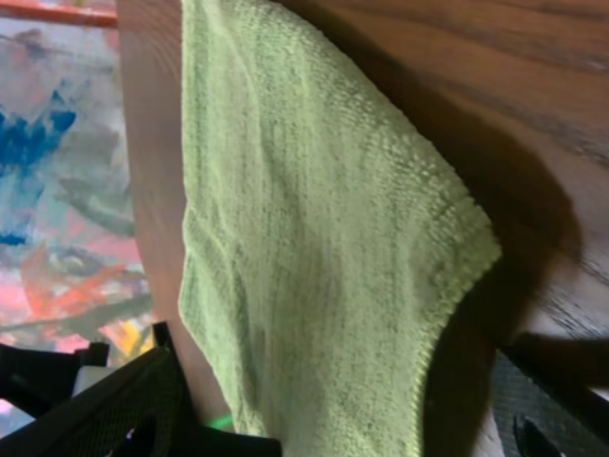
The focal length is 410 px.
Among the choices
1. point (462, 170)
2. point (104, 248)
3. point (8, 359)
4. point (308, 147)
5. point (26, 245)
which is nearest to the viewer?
point (462, 170)

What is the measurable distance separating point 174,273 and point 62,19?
0.743m

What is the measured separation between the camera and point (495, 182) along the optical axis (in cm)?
8.9

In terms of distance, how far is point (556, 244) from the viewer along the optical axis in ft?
0.255

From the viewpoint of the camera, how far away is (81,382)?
0.548ft

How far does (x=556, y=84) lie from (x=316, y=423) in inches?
6.38

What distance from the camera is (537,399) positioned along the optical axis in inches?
2.88

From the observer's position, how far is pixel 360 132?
11.4 cm

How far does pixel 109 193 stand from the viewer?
114.9cm

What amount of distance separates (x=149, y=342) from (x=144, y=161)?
1025mm

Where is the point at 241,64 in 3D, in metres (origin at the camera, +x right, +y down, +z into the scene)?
(-0.030, -0.079, 0.199)

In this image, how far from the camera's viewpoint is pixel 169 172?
451 mm

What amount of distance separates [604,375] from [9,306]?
1.436 meters

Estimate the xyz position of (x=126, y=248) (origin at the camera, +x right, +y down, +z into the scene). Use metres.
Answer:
(-0.527, 0.058, 1.255)

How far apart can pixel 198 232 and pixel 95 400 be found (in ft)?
0.865

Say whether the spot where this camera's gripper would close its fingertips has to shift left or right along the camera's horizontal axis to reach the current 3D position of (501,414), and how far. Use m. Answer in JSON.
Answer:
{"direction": "right", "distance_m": 0.038}

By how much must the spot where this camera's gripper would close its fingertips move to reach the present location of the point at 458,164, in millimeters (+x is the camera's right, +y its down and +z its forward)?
(32, -50, 2)

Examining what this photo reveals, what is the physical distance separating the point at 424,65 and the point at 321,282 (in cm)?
8.6

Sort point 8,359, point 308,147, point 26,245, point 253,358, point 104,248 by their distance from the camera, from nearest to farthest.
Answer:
point 308,147 → point 8,359 → point 253,358 → point 26,245 → point 104,248

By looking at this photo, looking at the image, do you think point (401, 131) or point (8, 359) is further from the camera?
point (8, 359)

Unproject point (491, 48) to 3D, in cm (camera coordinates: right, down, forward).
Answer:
(4.0, -3.8, 8.5)

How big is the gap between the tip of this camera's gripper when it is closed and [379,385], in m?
0.044

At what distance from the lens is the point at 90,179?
1.109m

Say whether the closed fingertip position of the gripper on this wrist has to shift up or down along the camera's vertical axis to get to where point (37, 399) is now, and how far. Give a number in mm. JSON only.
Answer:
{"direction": "down", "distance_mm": 32}

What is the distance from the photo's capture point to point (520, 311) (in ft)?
0.284

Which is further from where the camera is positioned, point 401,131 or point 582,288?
point 401,131

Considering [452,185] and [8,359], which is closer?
[452,185]
